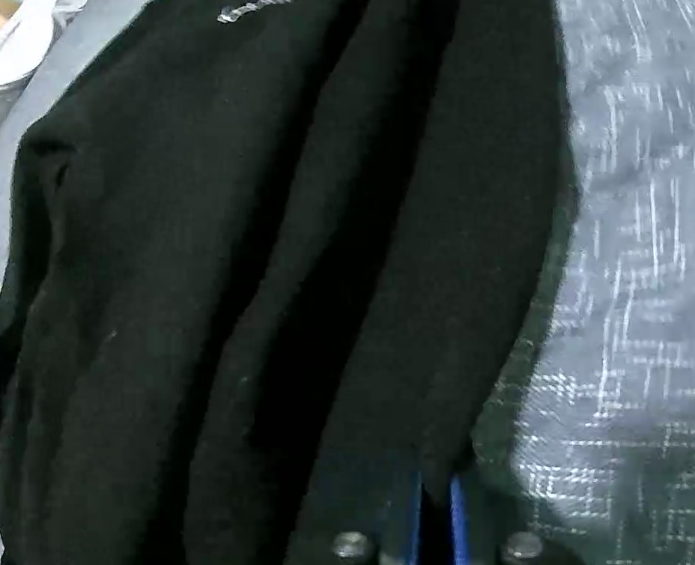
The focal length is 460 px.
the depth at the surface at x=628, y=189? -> Approx. 12.6 cm.
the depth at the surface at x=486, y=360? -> Approx. 12.1 cm.
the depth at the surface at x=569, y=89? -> Approx. 15.3 cm.
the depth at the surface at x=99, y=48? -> Approx. 56.5 cm.
